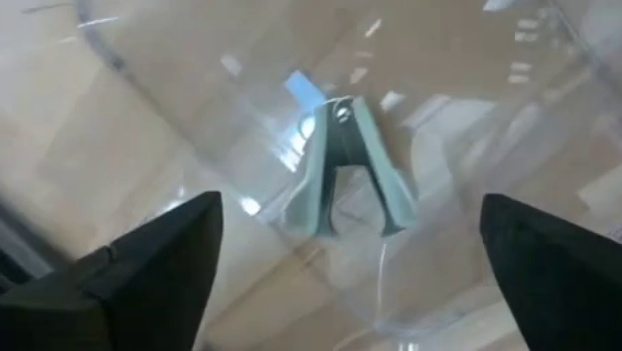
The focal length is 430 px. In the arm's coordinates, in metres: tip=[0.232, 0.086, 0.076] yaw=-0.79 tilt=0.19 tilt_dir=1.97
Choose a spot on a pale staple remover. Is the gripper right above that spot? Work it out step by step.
Pale staple remover: at (344, 145)
Going straight down, the gripper lands at: (370, 145)
Error right in the picture ≈ -0.011 m
Error up in the picture ≈ -0.001 m
Picture right, in the arm's axes = (cos(yaw), sin(yaw)) = (cos(-0.79), sin(-0.79)) = (0.704, -0.710)
Picture up, in the arm's axes = (-sin(yaw), cos(yaw)) = (0.710, 0.704)
Move = error right × picture right + error up × picture up = -0.011 × (0.704, -0.710) + (-0.001) × (0.710, 0.704) = (-0.008, 0.007) m
Target = tip + move = (0.232, 0.086) + (-0.008, 0.007) = (0.224, 0.093) m
Length of the move = √((-0.008)² + 0.007²) = 0.011 m
Lined up (within 0.02 m)? 0.011 < 0.02, so yes
